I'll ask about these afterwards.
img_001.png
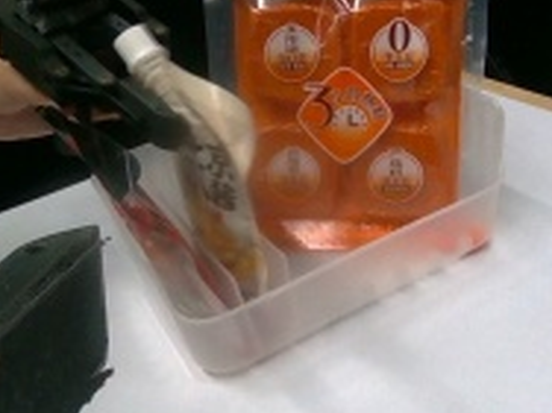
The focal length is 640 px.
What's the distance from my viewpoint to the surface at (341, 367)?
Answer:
Around 35.0 centimetres.
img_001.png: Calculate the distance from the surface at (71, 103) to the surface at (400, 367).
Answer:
Around 22.0 centimetres.
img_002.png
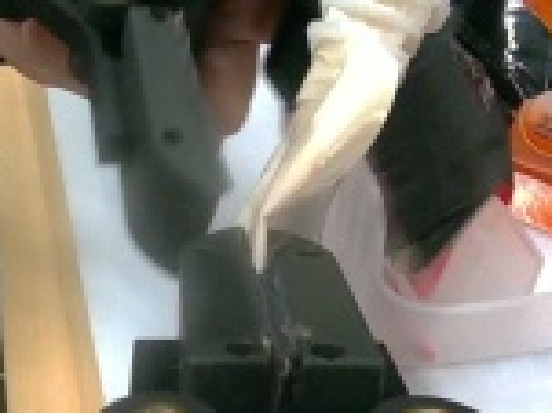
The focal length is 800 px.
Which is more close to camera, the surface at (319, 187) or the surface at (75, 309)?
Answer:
The surface at (319, 187).
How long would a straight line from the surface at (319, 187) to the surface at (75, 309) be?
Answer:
Around 28.4 centimetres.
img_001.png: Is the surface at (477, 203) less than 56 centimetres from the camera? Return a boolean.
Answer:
True
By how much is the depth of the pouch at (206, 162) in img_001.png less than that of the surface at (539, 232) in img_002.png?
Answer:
9.6 centimetres.
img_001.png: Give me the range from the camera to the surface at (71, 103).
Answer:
Around 32.2 centimetres.
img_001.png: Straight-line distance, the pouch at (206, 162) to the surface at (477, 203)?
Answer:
Around 17.1 centimetres.
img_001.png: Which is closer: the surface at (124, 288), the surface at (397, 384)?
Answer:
The surface at (397, 384).
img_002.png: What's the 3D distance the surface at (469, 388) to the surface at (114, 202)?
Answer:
Around 19.3 centimetres.
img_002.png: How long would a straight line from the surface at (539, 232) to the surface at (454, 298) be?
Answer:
Around 11.2 centimetres.
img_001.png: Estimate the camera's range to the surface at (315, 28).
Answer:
Around 40.6 centimetres.
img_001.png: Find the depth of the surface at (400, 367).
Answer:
Around 34.2 centimetres.
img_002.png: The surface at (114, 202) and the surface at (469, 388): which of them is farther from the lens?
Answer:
The surface at (114, 202).
